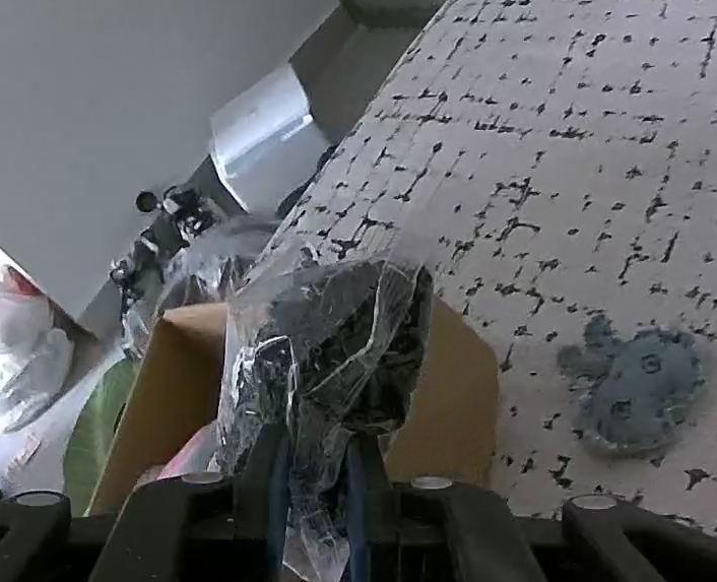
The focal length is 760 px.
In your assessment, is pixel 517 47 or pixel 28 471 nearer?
pixel 517 47

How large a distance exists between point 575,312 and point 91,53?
3.864ft

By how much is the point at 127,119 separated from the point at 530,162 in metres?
1.101

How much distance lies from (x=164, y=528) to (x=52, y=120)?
4.387 ft

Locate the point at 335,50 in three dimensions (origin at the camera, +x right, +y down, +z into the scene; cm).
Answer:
(-4.8, -53.8, 164.1)

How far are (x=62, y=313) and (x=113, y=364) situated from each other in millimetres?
164

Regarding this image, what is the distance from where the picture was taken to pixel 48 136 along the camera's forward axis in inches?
49.93

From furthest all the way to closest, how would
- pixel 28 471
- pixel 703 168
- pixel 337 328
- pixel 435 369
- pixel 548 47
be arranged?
pixel 28 471
pixel 548 47
pixel 703 168
pixel 435 369
pixel 337 328

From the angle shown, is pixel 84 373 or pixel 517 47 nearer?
pixel 517 47

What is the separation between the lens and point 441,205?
46.1cm

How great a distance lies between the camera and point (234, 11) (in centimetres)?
146.4

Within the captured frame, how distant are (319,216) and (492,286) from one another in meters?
0.148

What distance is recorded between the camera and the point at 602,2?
1.577 ft

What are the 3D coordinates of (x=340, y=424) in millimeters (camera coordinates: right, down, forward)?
(-3, 23, 128)

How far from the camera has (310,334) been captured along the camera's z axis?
13.1cm

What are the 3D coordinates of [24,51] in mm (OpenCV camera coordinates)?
(-583, -419, 1194)

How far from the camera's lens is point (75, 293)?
1378 millimetres

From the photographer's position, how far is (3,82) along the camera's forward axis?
118.3 centimetres

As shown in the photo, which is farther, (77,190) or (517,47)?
(77,190)

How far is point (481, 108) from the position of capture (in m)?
0.486

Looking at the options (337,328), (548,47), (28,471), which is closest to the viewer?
(337,328)

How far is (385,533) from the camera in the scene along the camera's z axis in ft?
0.305

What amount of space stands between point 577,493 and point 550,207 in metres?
0.169
